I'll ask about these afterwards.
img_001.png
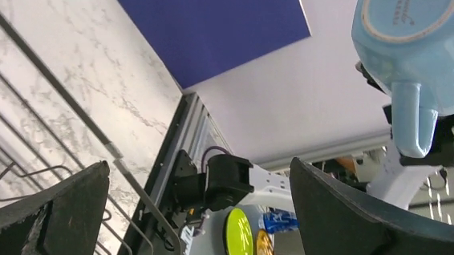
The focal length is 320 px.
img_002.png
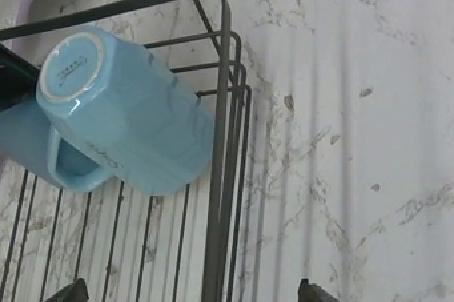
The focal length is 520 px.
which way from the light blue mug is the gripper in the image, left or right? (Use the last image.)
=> right
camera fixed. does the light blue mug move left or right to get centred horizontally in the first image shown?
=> left
